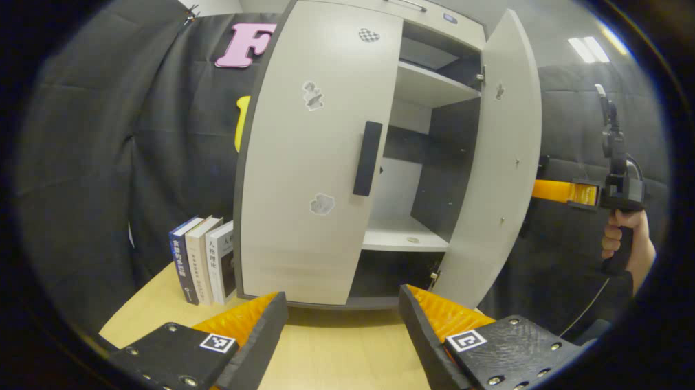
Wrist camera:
1. Say which is nearer to the lens: the spot at pixel (513, 106) or the spot at pixel (212, 295).
[A] the spot at pixel (212, 295)
[B] the spot at pixel (513, 106)
[B] the spot at pixel (513, 106)
2. Please tell me the depth of the spot at pixel (179, 266) as seen from the camera.
[A] 0.391 m
[B] 0.757 m
[C] 0.202 m
[A] 0.391 m
3. What's the camera depth reading for the spot at pixel (180, 82)?
[A] 0.349 m
[B] 0.627 m
[C] 0.194 m
[D] 0.108 m
[B] 0.627 m
4. How far does the camera sit from the spot at pixel (394, 108)?
[A] 1.303 m
[B] 0.668 m
[B] 0.668 m
5. Tell me the distance between the spot at pixel (394, 108) and the spot at pixel (180, 82).
[A] 1.895 m
[B] 0.921 m
[B] 0.921 m
